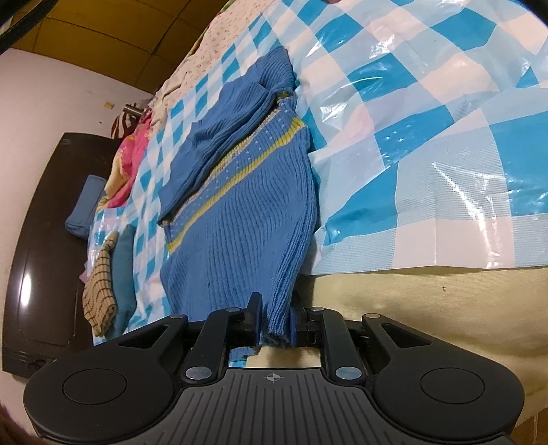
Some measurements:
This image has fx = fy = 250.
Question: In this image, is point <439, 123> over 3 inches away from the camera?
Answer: yes

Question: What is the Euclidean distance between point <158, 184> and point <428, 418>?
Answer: Best guess: 27.2 inches.

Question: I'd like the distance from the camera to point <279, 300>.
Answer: It's about 5.0 inches away.

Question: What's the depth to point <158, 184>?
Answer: Looks like 24.1 inches.

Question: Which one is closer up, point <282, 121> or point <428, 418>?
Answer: Point <428, 418>, I think.

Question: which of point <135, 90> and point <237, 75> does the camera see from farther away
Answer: Point <135, 90> is deeper.

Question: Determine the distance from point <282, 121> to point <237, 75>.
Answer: approx 10.0 inches

